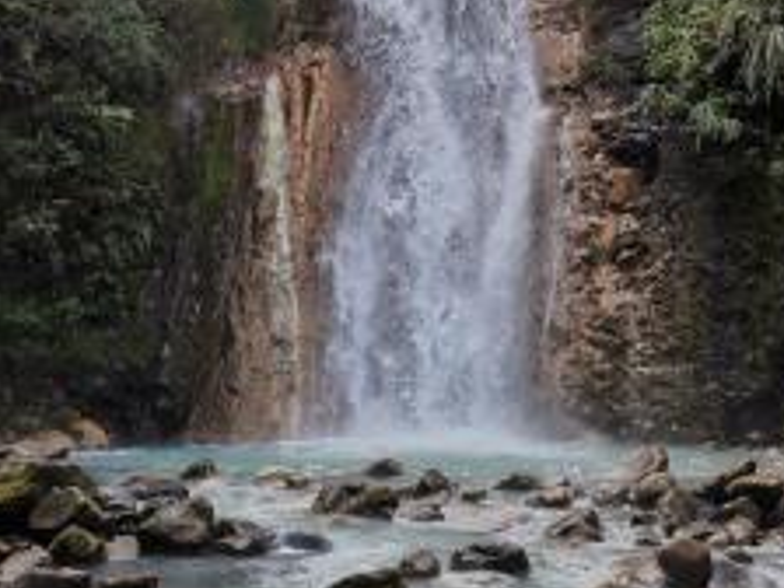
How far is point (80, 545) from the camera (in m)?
7.156
